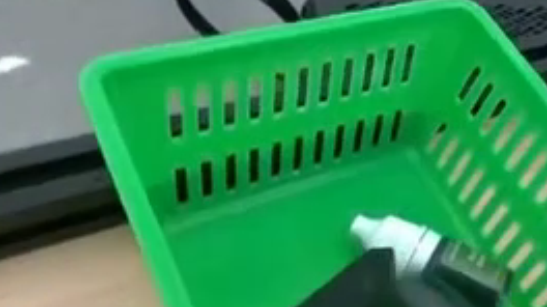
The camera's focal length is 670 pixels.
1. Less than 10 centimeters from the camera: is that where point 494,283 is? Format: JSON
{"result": false}
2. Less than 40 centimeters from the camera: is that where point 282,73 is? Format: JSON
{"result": true}
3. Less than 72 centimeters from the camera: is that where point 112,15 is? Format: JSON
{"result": false}
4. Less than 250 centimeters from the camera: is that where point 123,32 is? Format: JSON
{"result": true}
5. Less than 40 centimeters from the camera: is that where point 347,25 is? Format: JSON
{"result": true}
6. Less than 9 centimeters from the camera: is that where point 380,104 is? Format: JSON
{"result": false}
